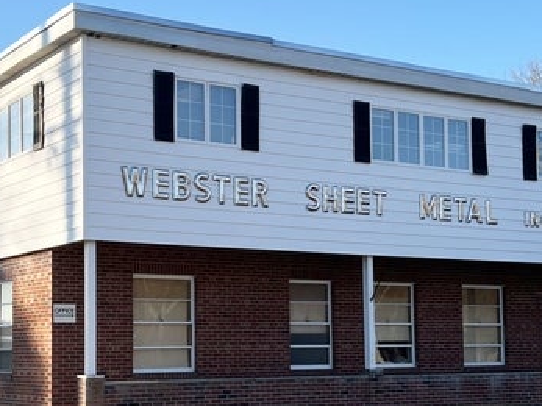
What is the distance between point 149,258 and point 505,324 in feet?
28.2

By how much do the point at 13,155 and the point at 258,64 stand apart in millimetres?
4623

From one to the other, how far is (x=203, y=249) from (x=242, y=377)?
7.59 ft

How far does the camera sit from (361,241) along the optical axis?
70.1 feet

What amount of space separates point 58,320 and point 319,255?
538cm

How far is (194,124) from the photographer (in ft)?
64.5

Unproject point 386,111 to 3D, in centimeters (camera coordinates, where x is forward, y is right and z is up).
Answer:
(2205, 215, 170)

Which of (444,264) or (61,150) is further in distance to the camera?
(444,264)

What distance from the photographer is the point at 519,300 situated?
25.2 m

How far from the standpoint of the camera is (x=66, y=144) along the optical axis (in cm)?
1883

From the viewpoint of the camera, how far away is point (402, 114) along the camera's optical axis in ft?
73.1

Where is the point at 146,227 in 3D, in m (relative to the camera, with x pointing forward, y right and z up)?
(18.88, -1.98, -0.38)

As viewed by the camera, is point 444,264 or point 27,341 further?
point 444,264

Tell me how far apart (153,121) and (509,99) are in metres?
7.99

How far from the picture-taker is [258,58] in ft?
65.9

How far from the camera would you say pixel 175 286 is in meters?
20.8

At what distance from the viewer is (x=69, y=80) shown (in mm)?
18936

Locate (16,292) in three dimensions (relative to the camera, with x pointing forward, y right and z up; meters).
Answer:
(20.80, -4.43, -1.56)

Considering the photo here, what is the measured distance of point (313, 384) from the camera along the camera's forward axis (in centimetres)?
2060

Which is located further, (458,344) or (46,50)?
(458,344)

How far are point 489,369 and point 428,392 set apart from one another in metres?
3.11
